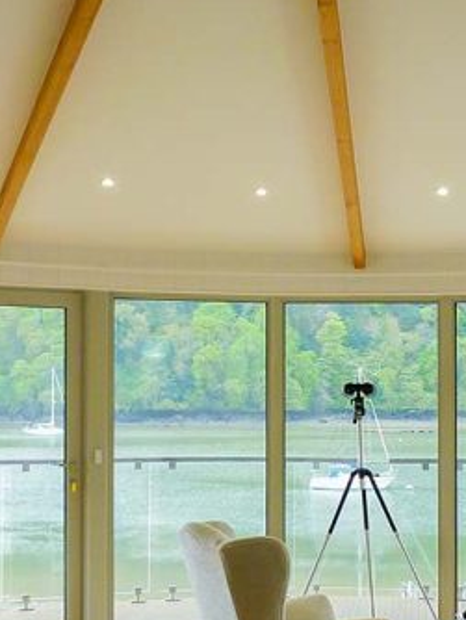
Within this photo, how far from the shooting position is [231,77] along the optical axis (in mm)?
6438

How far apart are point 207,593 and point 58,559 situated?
258 centimetres

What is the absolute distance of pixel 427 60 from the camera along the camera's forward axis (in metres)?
6.20

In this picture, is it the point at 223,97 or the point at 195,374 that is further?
the point at 195,374

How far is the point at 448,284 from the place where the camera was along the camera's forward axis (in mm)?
8320

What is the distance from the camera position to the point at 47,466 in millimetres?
8344

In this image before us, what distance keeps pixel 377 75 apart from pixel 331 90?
25 centimetres

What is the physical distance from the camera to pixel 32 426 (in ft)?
27.2

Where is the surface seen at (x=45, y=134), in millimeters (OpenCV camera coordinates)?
(-924, -869, 6716)

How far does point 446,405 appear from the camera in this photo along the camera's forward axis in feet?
27.6

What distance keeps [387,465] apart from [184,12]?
362 cm

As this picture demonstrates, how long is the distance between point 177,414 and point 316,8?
336 cm

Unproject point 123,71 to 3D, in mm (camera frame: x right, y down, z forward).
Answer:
(-514, -1123, 6349)

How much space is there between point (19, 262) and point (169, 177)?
1147 millimetres

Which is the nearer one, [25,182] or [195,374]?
[25,182]

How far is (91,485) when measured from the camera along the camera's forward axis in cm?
839

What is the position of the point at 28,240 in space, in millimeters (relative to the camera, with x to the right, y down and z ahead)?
(-1189, -411, 7989)

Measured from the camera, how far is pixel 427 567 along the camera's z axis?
27.6 feet

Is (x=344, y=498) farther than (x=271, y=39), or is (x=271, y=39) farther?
(x=344, y=498)

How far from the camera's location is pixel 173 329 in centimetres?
858

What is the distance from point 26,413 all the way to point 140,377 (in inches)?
28.7
